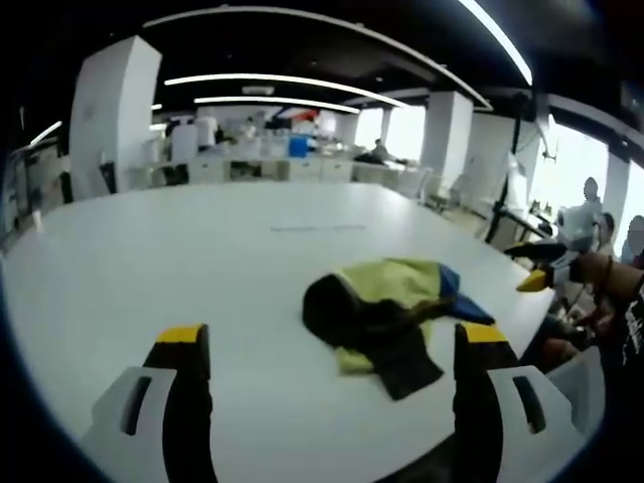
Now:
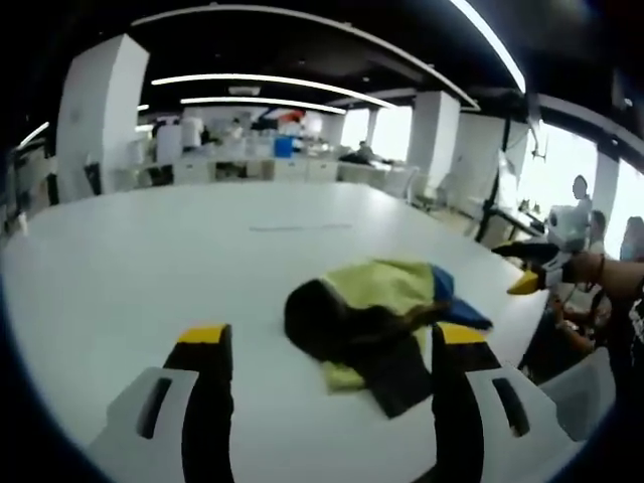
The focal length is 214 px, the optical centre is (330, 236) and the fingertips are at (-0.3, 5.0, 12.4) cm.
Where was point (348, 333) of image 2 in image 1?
[361, 323]
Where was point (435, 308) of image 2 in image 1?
[440, 303]
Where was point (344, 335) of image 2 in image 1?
[357, 325]
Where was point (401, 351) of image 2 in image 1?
[409, 342]
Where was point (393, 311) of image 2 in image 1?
[402, 305]
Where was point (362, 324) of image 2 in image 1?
[373, 316]
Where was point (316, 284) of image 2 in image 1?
[332, 278]
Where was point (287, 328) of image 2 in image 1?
[304, 317]
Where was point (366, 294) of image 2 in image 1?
[378, 289]
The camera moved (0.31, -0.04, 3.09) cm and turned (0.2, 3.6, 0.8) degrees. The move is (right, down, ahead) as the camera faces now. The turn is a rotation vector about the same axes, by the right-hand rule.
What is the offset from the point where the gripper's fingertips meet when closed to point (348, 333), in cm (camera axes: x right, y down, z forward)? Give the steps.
In image 1: (361, 323)
Lens distortion: too large to triangulate
Estimated depth ≈ 25.3 cm
Right of the camera ≈ 2.4 cm
Down from the camera ≈ 12.3 cm
From the fingertips = (right, down, depth) - fingertips = (2.4, 12.3, 25.3) - (-0.3, 5.0, 12.4) = (2.7, 7.3, 12.9) cm
Between the fingers? no
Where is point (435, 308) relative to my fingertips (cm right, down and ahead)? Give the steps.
In image 1: (440, 303)
Lens distortion: too large to triangulate
Estimated depth ≈ 30.3 cm
Right of the camera ≈ 17.0 cm
Down from the camera ≈ 11.6 cm
From the fingertips = (right, down, depth) - fingertips = (17.0, 11.6, 30.3) - (-0.3, 5.0, 12.4) = (17.3, 6.6, 17.9) cm
Between the fingers? no
